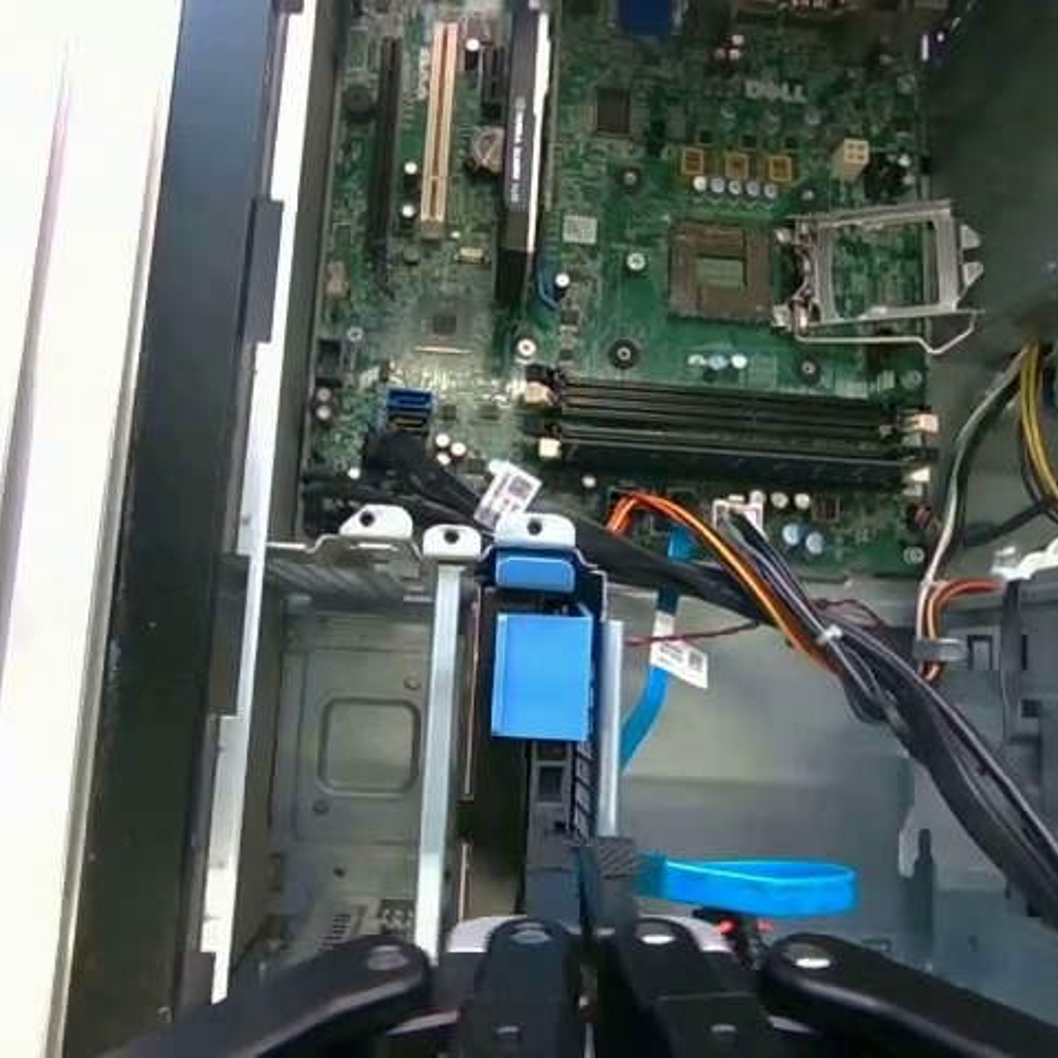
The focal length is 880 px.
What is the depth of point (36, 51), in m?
0.36
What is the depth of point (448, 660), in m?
0.19
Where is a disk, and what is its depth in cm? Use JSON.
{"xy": [536, 673], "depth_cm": 18.5}
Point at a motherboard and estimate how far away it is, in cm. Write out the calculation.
Location: (704, 245)
Edge pixels: (327, 241), (933, 293)
Apparent size = √((933 - 327)² + (293 - 241)²) = 608 px
Physical size ≈ 24.1 cm
Depth = focal length · physical size / apparent size = 880 · 24.1 / 608 = 34.9 cm
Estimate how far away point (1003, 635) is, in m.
0.28
